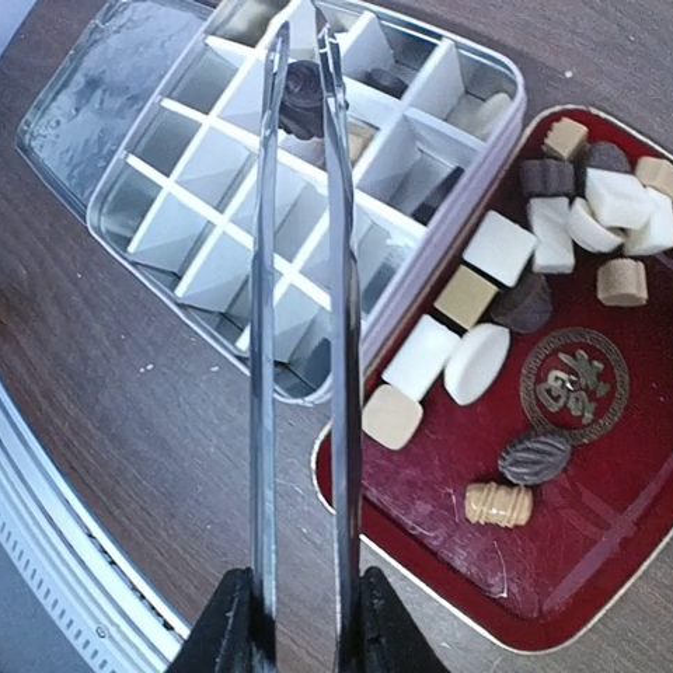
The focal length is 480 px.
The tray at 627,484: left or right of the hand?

It's right for the tray at 627,484.

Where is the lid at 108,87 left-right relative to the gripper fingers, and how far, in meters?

Maybe 0.160 m left.

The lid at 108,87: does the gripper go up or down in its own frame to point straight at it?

It's up in the gripper's frame.

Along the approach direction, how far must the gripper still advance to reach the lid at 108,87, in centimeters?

Around 33.1 cm forward.

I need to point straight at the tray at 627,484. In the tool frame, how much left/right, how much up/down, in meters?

Go 0.157 m right and 0.053 m down.

